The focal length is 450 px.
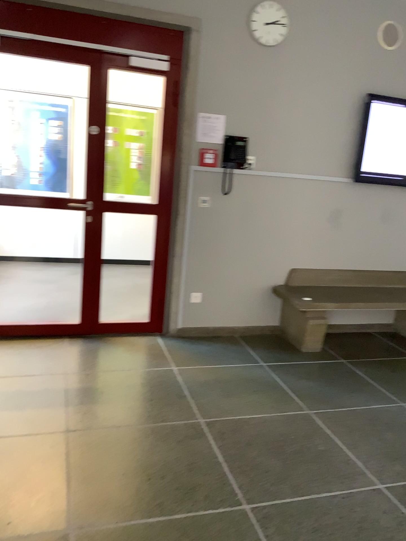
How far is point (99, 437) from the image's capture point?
2316mm

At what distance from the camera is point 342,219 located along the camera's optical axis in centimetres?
406

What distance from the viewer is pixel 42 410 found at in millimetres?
2506

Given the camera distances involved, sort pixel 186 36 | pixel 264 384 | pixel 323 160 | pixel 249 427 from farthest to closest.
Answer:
pixel 323 160, pixel 186 36, pixel 264 384, pixel 249 427

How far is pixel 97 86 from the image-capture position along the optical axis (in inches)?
129

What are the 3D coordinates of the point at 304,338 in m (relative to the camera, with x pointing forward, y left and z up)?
(3.60, -0.82, -0.59)

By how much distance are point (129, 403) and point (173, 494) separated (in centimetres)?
79

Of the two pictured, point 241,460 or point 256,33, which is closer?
point 241,460

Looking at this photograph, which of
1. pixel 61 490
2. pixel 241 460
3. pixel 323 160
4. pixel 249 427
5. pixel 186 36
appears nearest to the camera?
pixel 61 490

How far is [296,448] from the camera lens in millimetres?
2369

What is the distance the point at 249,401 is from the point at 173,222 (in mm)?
1551

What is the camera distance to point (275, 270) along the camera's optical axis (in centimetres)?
399

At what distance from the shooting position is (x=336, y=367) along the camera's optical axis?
3.43 meters

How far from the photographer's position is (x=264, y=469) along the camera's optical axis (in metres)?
2.18

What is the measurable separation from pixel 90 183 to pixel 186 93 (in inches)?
39.7

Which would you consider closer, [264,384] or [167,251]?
[264,384]

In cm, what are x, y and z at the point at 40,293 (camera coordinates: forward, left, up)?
(359, 129, -23)

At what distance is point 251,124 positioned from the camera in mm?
3641

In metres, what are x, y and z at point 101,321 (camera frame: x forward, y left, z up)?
(3.70, 0.83, -0.47)

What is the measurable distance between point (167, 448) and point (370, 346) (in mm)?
2313

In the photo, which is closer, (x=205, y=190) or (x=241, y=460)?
(x=241, y=460)

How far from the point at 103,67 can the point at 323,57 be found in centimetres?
177

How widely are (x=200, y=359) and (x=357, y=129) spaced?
2.36 meters
